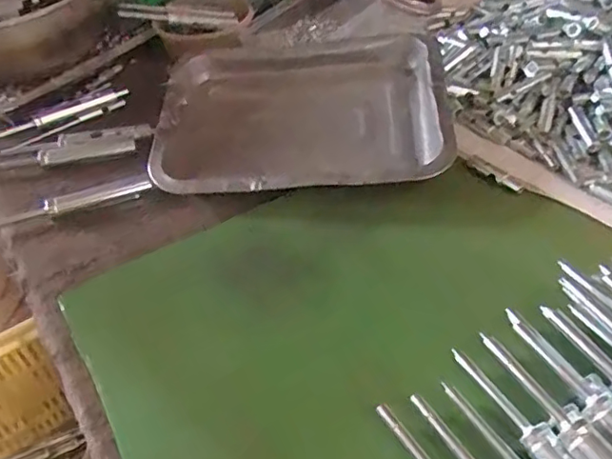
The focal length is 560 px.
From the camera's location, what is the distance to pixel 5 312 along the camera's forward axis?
2.909 ft

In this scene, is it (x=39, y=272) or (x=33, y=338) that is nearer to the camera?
(x=39, y=272)

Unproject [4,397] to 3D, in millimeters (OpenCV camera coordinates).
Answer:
(-457, 255, 829)

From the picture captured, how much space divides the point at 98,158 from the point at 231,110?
0.13 meters

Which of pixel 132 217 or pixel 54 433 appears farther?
pixel 54 433

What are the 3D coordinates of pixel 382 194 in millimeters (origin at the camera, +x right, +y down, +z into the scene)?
(60, -27, 442)

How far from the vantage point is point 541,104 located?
51.8 cm

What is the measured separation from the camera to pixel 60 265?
439 millimetres

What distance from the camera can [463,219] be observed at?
0.44 metres

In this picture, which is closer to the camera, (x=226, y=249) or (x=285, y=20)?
(x=226, y=249)

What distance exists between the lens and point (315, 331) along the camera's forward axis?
375 mm

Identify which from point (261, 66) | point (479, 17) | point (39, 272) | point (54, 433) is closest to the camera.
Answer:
point (39, 272)

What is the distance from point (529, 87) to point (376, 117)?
0.14 m

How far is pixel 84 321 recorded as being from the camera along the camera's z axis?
0.38 meters

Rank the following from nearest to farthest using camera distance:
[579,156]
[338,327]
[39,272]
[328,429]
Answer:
[328,429]
[338,327]
[39,272]
[579,156]

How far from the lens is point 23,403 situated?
86.5 cm

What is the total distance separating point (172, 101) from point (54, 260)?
0.19 m

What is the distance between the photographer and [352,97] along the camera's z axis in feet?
1.75

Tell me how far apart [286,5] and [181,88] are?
0.19m

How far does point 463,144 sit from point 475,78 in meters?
0.10

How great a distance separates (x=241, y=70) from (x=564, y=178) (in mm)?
310

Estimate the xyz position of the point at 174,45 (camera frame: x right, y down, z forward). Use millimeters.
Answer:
(-147, -206, 618)

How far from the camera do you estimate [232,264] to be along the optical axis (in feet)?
1.32
